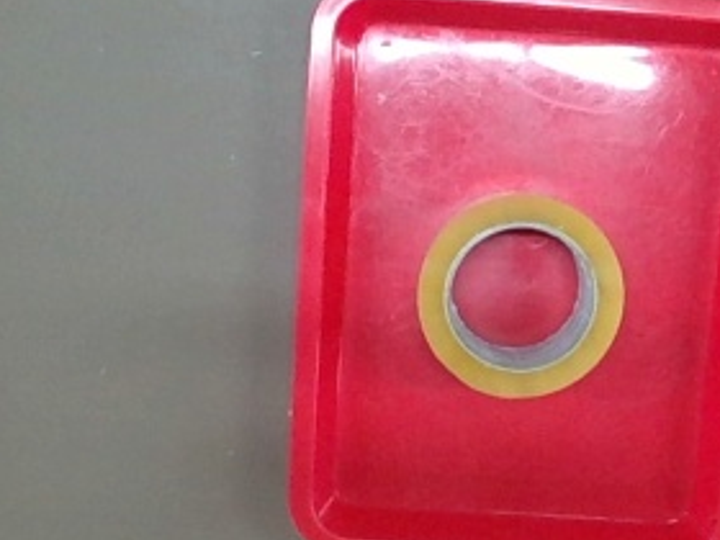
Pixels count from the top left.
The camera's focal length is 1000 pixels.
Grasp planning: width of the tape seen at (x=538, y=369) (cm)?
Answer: 11
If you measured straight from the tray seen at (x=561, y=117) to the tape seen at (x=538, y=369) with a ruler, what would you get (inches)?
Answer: 6
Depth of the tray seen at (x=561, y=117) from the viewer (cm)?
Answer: 57
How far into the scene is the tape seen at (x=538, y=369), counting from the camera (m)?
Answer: 0.56
